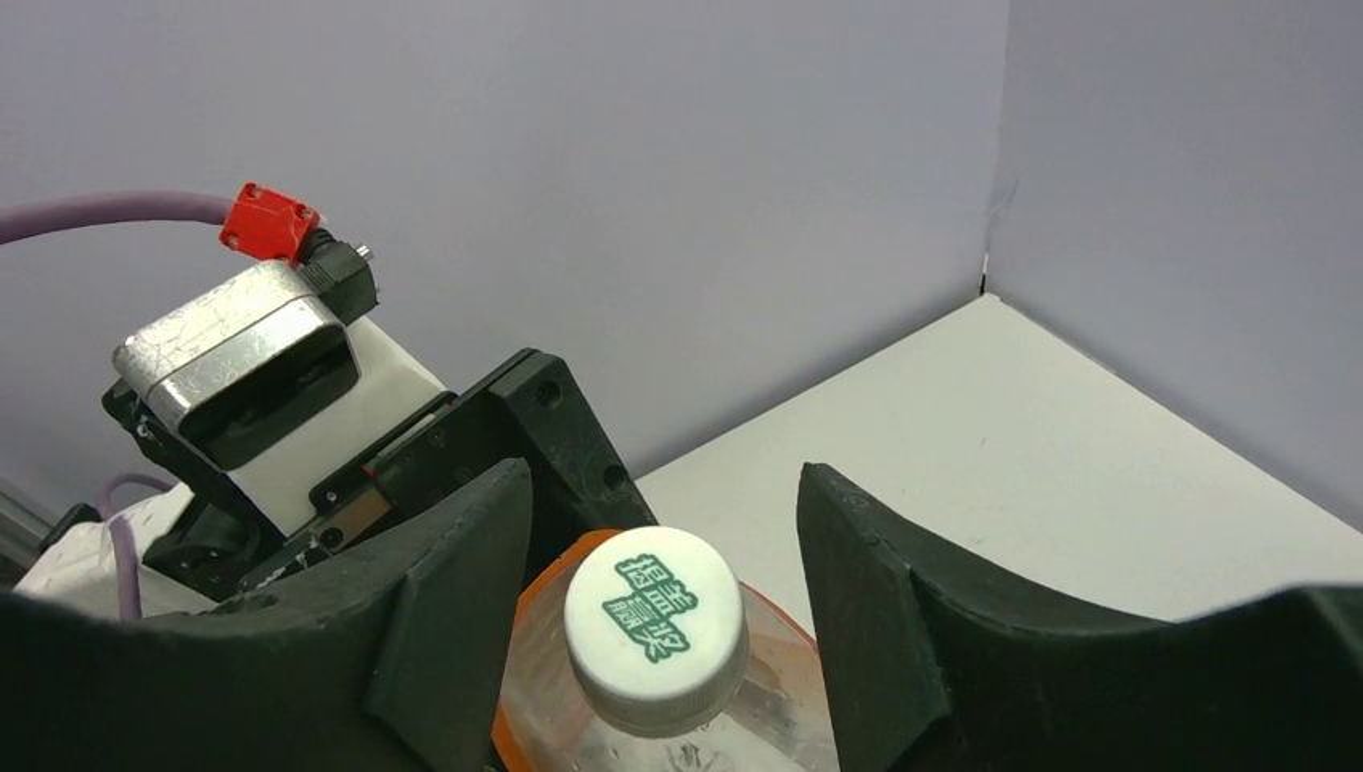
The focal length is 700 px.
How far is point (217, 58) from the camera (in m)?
0.450
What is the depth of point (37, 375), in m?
0.512
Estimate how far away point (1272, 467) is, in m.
0.691
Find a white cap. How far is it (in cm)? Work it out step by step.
Location: (654, 626)
Opposite edges: (567, 644), (745, 619)
Size in pixels = √((745 − 567)² + (644 − 619)²) = 180 px
Real size ≈ 2.8 cm
Depth = focal length × real size / size in pixels = 700 × 2.8 / 180 = 10.9 cm
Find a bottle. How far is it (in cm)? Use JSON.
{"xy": [664, 676], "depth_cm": 10.1}
